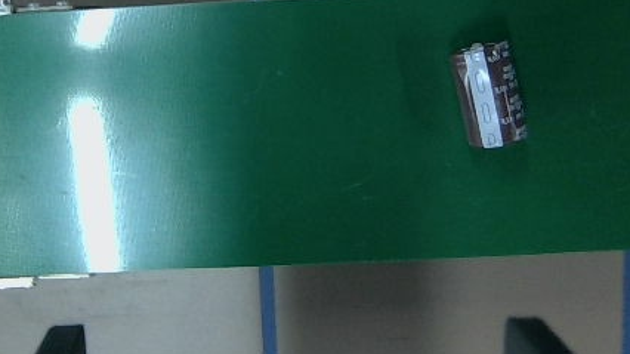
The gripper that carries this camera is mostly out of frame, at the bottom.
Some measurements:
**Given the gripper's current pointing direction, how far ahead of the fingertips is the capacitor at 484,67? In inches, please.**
8.1 inches

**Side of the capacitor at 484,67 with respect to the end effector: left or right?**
right

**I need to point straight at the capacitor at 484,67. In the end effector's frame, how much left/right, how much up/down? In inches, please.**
right: 4.6 inches / up: 1.9 inches

